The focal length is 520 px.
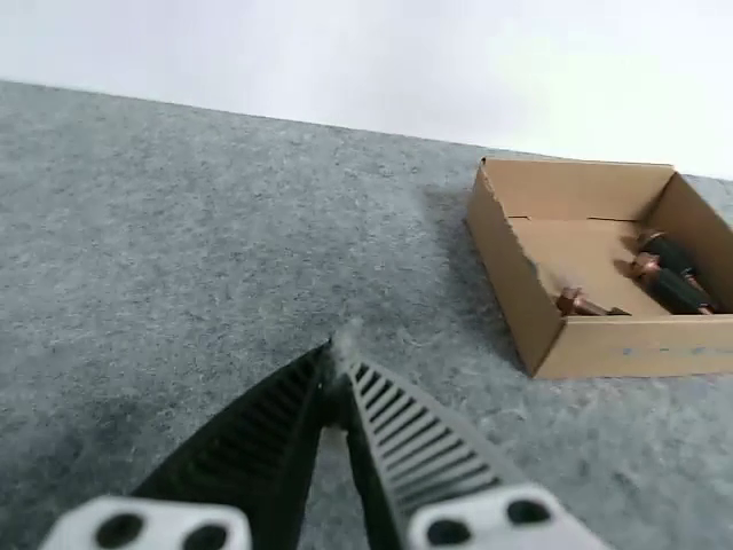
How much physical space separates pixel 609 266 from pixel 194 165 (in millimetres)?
319

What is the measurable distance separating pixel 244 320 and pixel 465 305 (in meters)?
0.14

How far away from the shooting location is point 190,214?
1.180 feet

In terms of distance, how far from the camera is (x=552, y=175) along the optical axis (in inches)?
14.62

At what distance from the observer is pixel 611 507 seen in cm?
24.2

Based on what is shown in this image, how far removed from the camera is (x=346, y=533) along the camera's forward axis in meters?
0.22

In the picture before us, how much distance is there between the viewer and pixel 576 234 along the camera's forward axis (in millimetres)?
390

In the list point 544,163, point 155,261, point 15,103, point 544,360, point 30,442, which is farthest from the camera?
point 15,103

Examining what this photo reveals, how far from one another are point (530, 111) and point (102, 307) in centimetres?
37.4

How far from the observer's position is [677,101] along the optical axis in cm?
44.3

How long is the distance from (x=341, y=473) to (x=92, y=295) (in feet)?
0.58

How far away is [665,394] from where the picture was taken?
0.962ft

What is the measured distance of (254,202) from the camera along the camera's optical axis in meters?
0.38

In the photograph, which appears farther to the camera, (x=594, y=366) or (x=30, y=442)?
(x=594, y=366)

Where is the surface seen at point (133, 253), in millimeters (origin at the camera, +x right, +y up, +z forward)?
(-147, 13, 327)

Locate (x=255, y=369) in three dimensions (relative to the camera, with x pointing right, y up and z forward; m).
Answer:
(-0.059, -0.050, 0.275)

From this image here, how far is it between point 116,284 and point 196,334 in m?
0.06

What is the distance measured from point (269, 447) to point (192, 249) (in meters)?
0.27

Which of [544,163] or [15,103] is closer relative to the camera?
[544,163]

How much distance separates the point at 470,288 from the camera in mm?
338

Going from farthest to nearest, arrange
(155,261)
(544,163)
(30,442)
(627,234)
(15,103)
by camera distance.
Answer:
(15,103)
(627,234)
(544,163)
(155,261)
(30,442)

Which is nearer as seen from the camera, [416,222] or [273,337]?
[273,337]

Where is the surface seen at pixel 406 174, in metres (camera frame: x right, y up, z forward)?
(0.033, 0.083, 0.427)
